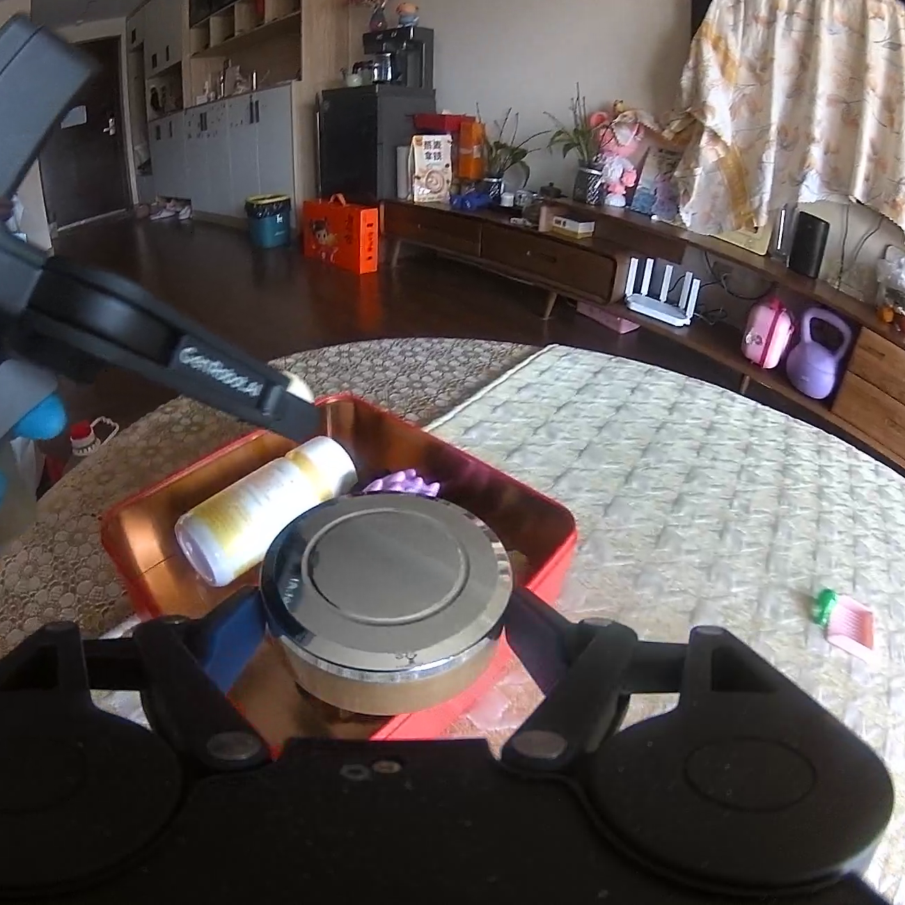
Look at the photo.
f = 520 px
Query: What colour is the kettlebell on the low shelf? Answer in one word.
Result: Purple
Query: Would you mind estimating how wide the round tin at (x=389, y=592) is (centimeters)?
Result: 5.6 centimeters
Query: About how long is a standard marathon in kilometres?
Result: About 42 kilometres
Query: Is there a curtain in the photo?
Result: Yes, there is.
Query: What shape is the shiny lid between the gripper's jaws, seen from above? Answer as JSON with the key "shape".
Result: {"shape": "round"}
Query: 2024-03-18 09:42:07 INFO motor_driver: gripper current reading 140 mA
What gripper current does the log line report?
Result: 140 mA
